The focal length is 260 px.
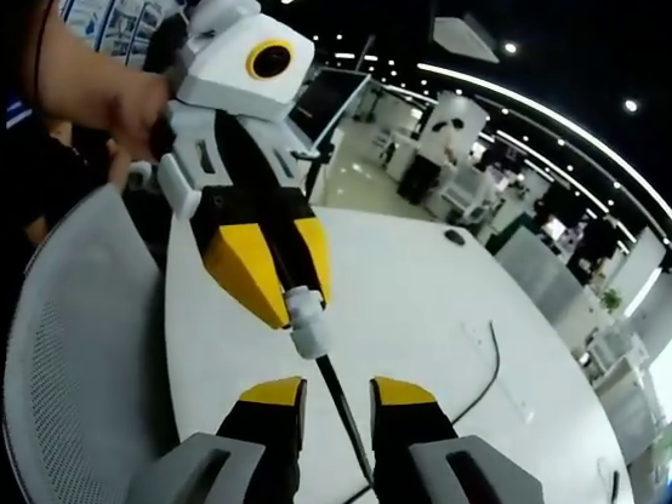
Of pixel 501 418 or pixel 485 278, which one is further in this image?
pixel 485 278

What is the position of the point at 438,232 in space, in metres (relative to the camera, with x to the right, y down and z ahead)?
(0.406, -0.080, 0.959)

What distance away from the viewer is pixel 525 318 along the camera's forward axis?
714 millimetres

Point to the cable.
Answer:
[340,406]

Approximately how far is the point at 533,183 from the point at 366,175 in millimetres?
4049

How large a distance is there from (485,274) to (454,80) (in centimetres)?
578.8

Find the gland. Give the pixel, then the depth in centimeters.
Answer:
(306,324), 11.0 centimeters

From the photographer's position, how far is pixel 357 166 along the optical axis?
4163 mm

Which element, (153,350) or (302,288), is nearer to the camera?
(302,288)

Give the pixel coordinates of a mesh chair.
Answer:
[75,367]

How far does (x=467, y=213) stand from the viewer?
109.41 inches

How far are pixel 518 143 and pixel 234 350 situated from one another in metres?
7.058

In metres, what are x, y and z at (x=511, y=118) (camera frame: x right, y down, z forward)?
(4.174, -3.181, 4.416)

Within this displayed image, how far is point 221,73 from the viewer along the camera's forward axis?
0.333 feet

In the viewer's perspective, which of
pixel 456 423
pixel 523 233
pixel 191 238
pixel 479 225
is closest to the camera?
pixel 456 423

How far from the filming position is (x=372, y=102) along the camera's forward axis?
17.058 feet

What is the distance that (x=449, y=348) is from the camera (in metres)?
0.462

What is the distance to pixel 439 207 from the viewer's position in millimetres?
3377

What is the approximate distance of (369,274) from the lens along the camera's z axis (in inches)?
21.85

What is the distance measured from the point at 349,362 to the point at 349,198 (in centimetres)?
279.3
